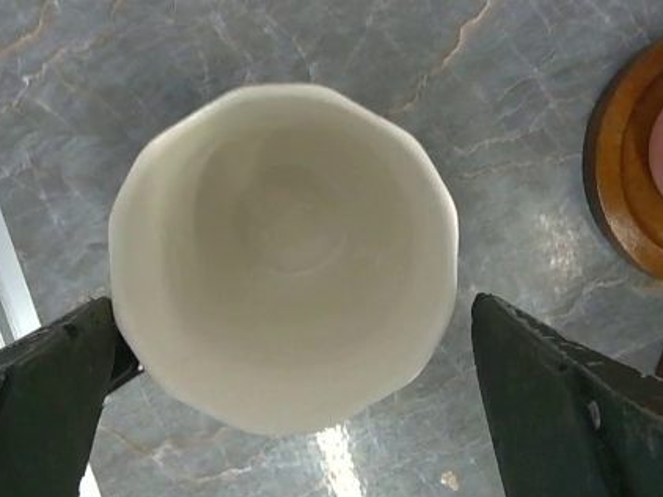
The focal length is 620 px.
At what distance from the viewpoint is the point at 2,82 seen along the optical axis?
24.0cm

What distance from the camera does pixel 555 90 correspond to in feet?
0.83

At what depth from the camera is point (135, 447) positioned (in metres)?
0.27

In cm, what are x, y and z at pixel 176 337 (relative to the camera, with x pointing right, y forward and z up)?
(-3.9, 15.2, -2.2)

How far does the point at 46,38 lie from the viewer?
23.8 centimetres

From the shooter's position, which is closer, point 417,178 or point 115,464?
point 417,178

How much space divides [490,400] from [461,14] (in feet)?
0.56

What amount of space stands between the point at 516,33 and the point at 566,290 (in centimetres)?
10.9

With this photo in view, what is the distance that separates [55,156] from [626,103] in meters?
0.23

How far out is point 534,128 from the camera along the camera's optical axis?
0.839 feet

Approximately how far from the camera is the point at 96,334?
13.2cm

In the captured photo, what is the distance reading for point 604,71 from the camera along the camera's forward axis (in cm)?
25.4

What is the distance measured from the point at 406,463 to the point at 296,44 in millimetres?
184

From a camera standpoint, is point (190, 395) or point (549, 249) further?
point (549, 249)

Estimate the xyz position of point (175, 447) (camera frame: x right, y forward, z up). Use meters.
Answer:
(-0.068, 0.267, -0.086)

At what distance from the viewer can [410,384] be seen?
0.27 metres

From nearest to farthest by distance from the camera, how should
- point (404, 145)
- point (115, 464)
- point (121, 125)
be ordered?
point (404, 145)
point (121, 125)
point (115, 464)

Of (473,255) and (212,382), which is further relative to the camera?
(473,255)

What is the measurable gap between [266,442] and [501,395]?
164mm

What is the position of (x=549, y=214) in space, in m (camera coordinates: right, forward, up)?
(0.091, 0.262, 0.014)

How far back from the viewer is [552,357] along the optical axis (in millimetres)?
102

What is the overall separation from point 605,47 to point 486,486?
0.19 meters

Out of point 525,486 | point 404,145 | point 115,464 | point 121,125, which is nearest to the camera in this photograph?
point 525,486
